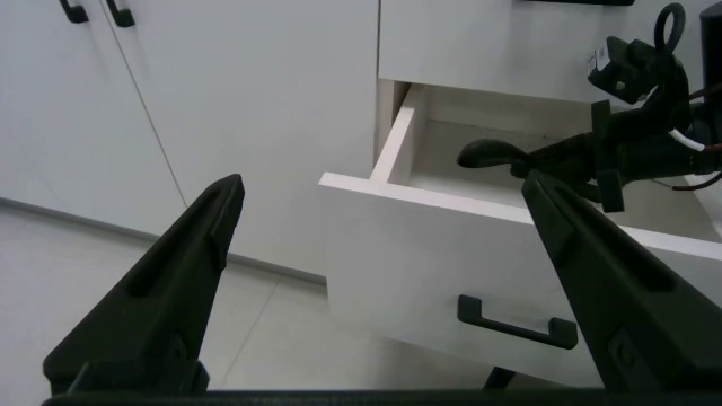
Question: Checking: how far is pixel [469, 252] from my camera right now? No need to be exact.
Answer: 0.31 m.

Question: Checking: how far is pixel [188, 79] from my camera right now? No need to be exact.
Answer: 0.53 m.

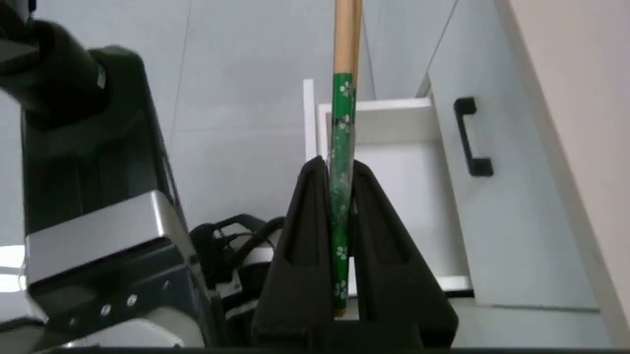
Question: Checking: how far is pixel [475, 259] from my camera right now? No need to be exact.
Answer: 0.41 m.

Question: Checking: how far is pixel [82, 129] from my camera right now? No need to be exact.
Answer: 0.35 m.

